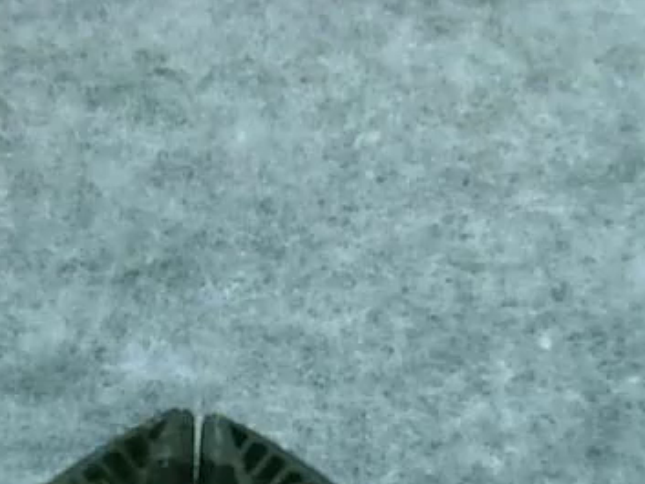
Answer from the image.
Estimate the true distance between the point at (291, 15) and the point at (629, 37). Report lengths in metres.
0.069 m
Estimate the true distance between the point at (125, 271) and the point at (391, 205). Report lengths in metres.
0.053 m
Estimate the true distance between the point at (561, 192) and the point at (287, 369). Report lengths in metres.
0.063 m
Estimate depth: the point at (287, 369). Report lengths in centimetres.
15.0 cm
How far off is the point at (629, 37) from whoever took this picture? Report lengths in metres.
0.176 m
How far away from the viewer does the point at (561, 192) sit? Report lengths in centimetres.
16.4 cm
